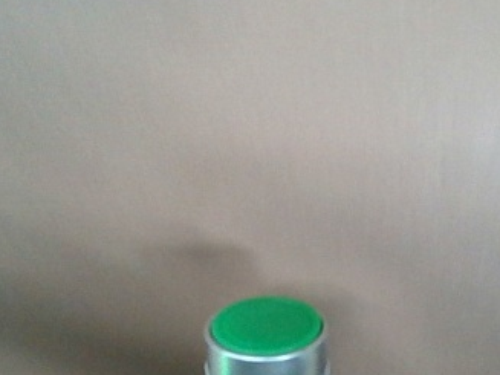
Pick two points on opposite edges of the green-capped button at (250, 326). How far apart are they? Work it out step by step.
Physical size ~ 2.5 cm
Endpoints: (210, 326), (321, 326)
Size in the image = 321 - 210 = 111 px
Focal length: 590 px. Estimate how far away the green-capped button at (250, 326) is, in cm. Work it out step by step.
Depth = focal length * physical size / size in the image = 590 * 2.5 / 111 = 13.3 cm
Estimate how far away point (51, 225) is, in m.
0.160
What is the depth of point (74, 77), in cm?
15.0
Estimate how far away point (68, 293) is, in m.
0.166
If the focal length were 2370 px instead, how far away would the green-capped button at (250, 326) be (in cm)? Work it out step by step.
Depth = focal length * physical size / size in the image = 2370 * 2.5 / 111 = 53.4 cm
